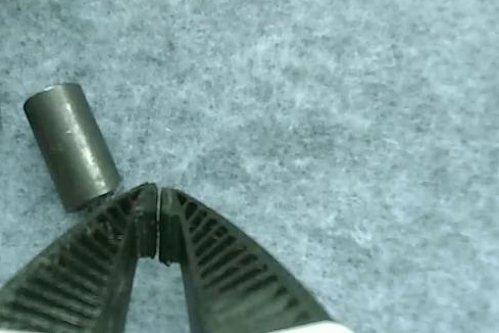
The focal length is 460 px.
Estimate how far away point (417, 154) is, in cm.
13.2
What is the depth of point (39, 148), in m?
0.143
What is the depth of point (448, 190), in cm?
13.0
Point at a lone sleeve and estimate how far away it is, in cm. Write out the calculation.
Pixel: (70, 146)
Opposite edges: (43, 157), (101, 133)
Size in the image = √((101 − 43)² + (157 − 133)²) = 63 px
Real size ≈ 1.8 cm
Distance = focal length × real size / size in the image = 460 × 1.8 / 63 = 13.1 cm
